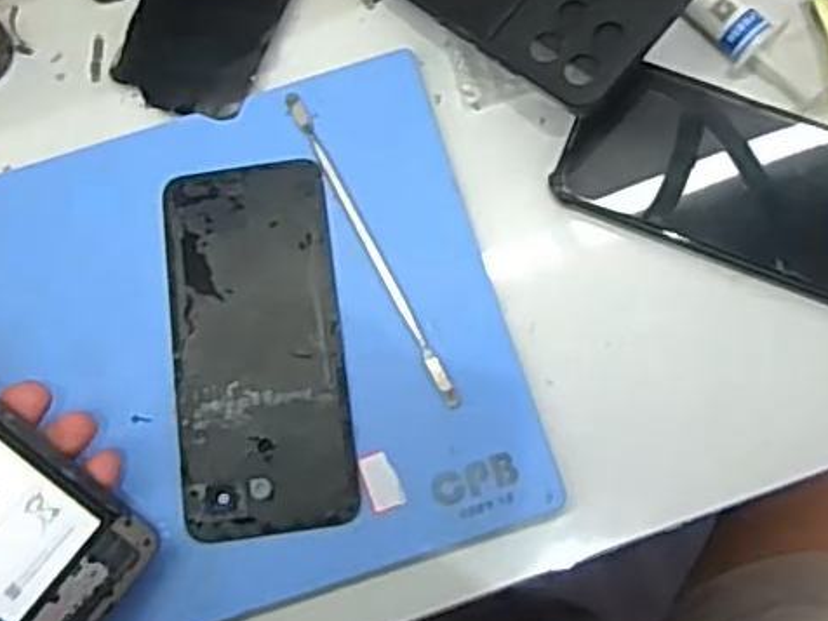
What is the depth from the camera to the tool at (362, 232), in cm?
43.8
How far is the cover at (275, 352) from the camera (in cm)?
43.1
